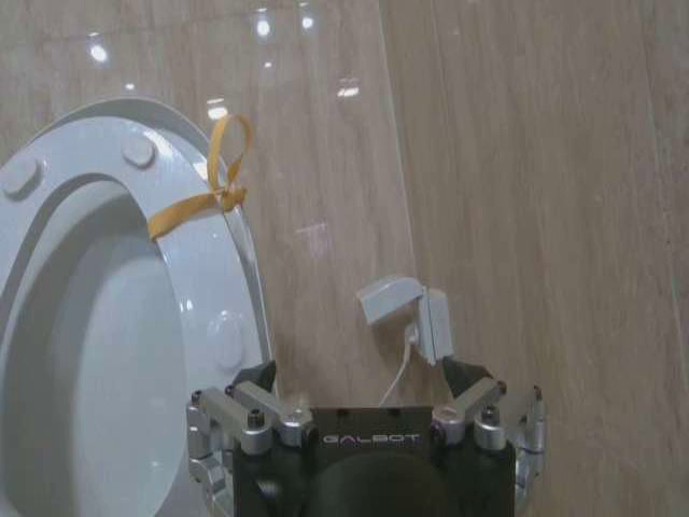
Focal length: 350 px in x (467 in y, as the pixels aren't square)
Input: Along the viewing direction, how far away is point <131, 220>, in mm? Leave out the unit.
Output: 452
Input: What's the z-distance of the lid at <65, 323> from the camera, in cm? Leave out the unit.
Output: 42.8
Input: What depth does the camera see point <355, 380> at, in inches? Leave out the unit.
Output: 26.4
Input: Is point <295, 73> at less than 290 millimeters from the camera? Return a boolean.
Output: false
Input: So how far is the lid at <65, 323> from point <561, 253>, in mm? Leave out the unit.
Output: 575
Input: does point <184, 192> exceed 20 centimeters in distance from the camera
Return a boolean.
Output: true
